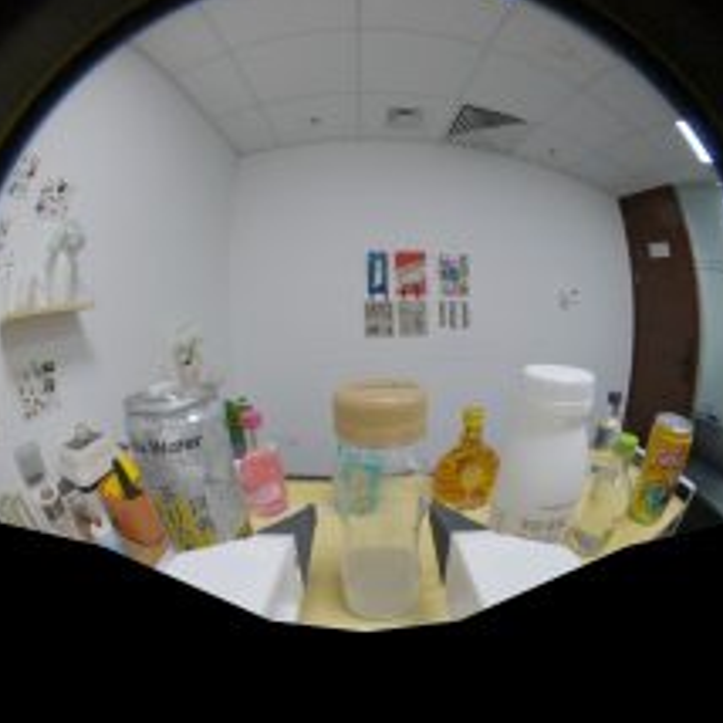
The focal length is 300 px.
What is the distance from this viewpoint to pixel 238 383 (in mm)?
1979

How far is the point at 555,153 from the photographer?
144.9cm

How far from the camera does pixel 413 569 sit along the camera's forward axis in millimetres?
116

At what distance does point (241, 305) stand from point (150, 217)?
1015mm

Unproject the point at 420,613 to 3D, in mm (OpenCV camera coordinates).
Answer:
(36, 156, 129)

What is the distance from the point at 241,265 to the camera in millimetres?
1857

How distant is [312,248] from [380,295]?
0.554 metres

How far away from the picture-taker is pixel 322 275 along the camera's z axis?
187.7 cm

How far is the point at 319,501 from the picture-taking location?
0.862 feet

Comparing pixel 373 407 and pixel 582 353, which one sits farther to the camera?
pixel 582 353

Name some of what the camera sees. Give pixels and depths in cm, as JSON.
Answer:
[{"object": "cork-lidded jar", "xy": [380, 501], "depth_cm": 10.6}]

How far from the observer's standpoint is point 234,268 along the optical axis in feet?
6.100

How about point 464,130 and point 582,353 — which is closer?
point 464,130

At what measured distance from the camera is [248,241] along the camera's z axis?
6.014 feet

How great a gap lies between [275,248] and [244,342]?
26.90 inches

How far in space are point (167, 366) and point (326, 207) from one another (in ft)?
4.630

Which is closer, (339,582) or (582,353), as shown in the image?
(339,582)

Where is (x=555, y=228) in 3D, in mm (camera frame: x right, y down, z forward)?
(1561, -1090, 1811)
